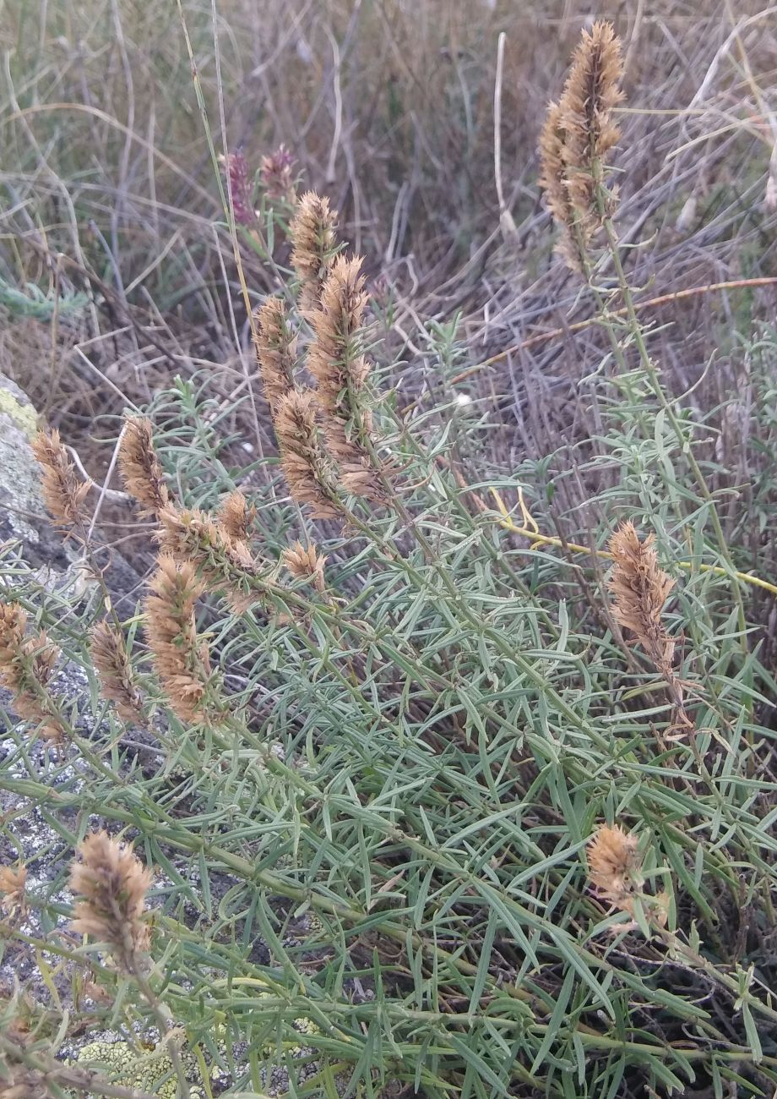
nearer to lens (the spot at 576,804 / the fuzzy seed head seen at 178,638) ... the fuzzy seed head seen at 178,638
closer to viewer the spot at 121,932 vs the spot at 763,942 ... the spot at 121,932
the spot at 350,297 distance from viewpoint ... 39.0 cm
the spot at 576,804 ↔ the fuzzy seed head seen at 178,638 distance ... 14.5 cm
